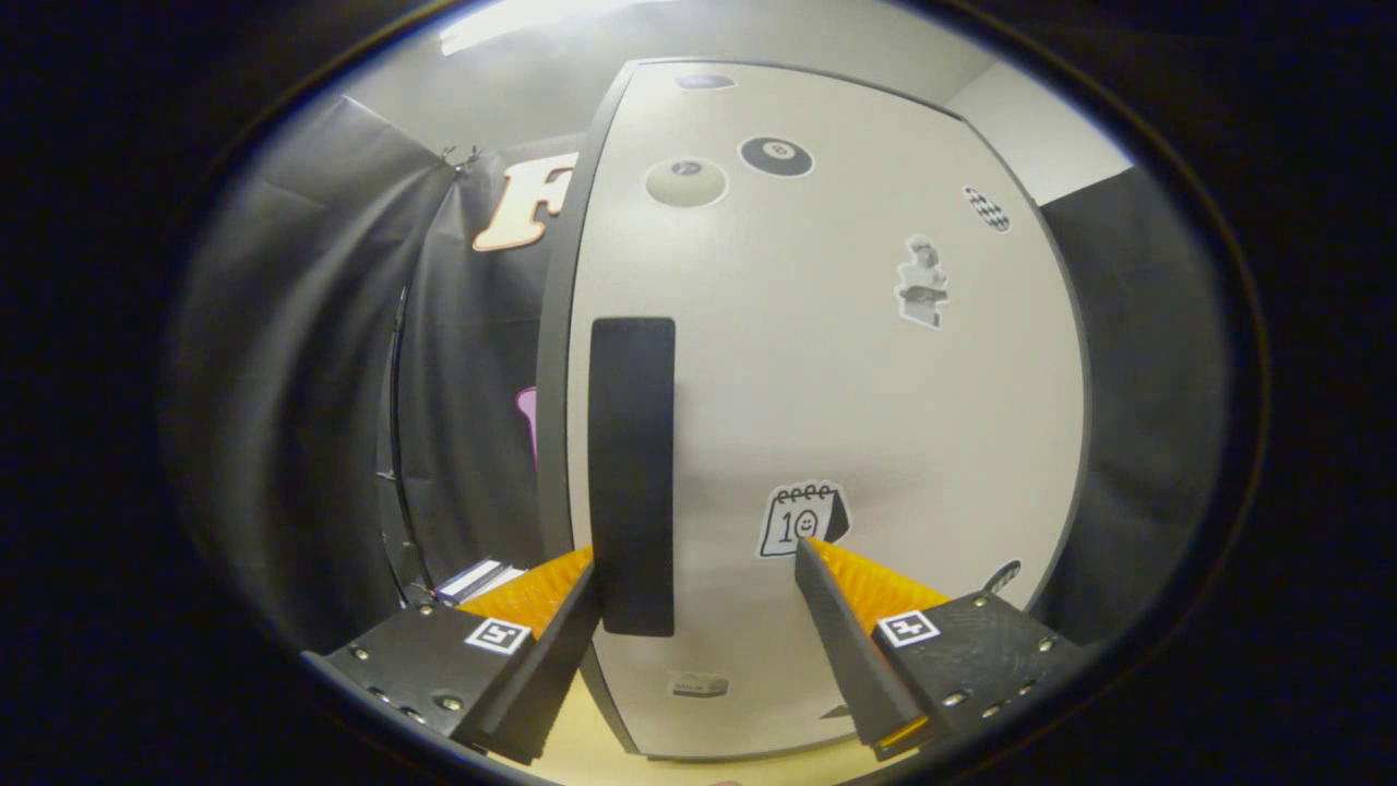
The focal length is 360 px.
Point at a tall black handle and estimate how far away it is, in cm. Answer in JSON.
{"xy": [633, 469], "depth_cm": 11.6}
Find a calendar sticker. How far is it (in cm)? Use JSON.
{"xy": [803, 520], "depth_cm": 15.5}
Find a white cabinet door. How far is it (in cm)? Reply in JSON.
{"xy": [850, 382], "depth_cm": 15.5}
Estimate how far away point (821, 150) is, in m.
0.16
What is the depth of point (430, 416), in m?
0.59
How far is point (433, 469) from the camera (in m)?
0.58
